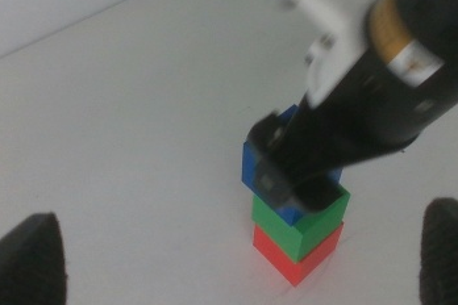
What's the along-axis gap between the gripper tips and the green cube? Give it in cm. Reply in plain English.
About 23.6cm.
In which direction and by how much should the end effector translate sideways to align with the green cube? Give it in cm. Reply in plain English.
About 4.2cm to the right.
